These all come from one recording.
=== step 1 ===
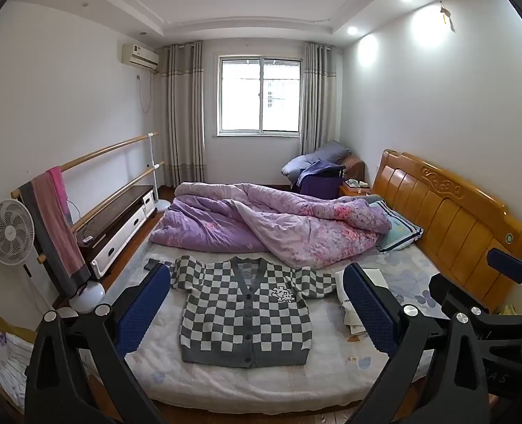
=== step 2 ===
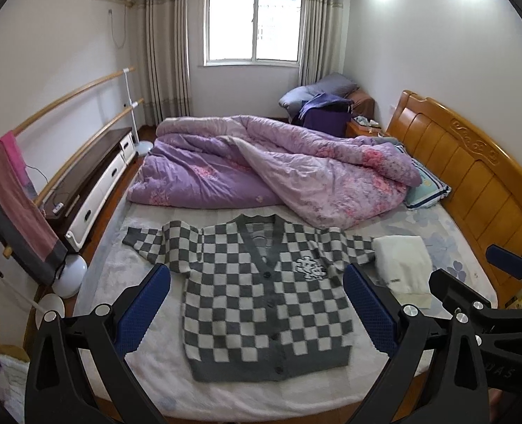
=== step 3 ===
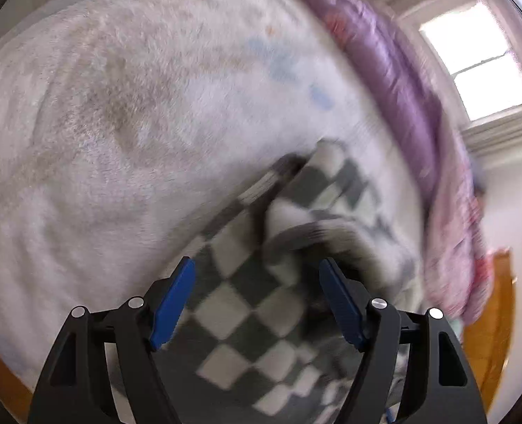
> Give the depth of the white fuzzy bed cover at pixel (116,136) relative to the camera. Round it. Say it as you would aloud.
eighteen centimetres
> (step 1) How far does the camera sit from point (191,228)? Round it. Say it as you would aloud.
one hundred forty centimetres
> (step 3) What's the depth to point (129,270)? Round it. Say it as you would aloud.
eighteen centimetres
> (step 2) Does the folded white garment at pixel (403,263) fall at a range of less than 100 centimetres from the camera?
yes
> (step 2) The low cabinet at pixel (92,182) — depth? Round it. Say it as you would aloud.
one hundred forty-one centimetres
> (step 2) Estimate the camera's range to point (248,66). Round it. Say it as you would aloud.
two hundred fifty-four centimetres
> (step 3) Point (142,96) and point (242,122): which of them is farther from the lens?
point (242,122)
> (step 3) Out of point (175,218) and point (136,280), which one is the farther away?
point (175,218)
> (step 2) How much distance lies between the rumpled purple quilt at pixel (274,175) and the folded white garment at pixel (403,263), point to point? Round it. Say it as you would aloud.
sixty-nine centimetres
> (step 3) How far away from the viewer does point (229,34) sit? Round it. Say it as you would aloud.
twenty-eight centimetres
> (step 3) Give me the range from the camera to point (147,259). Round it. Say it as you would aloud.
nineteen centimetres
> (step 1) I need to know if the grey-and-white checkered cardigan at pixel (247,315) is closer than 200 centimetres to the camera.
yes
